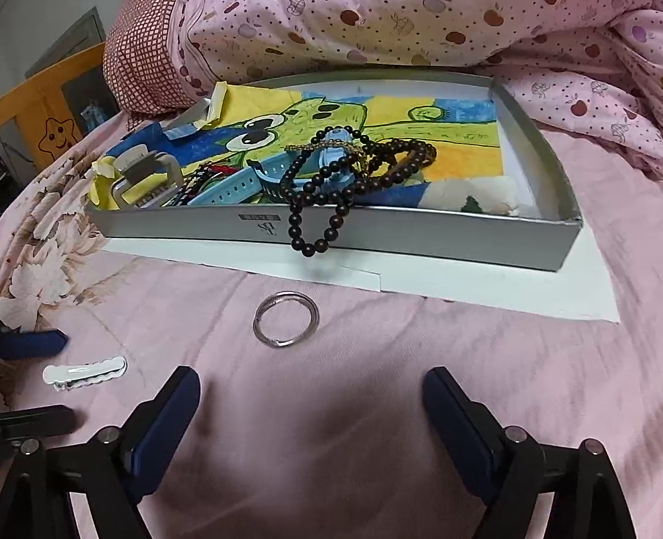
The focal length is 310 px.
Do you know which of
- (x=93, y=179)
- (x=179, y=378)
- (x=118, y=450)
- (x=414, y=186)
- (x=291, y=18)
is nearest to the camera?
(x=118, y=450)

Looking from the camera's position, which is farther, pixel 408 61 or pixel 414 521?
pixel 408 61

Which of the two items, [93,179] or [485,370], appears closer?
[485,370]

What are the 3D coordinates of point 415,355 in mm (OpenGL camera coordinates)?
(34, -34, -120)

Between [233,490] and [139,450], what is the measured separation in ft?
0.159

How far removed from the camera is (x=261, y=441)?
103mm

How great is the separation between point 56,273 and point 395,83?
0.391 meters

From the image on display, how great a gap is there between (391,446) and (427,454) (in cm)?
1.3

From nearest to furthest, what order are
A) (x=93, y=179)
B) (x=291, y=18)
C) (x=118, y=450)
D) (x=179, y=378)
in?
(x=118, y=450) < (x=179, y=378) < (x=93, y=179) < (x=291, y=18)

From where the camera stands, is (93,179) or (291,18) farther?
(291,18)

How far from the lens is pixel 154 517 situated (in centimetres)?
7.9

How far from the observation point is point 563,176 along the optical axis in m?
0.135

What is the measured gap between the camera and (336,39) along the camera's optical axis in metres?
0.258

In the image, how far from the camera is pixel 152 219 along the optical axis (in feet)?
0.595

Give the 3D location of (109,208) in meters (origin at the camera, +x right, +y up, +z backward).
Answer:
(-0.192, 0.057, -0.218)

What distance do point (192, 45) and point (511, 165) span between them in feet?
1.205

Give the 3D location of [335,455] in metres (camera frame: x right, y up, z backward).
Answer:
(0.002, -0.065, -0.096)

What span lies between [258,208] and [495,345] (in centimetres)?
12.7

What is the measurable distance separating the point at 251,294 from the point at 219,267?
0.109 ft

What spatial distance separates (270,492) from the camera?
0.088m

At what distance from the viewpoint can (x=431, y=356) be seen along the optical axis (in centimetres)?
11.8

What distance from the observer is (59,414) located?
96mm

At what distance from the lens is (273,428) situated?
10.6 cm
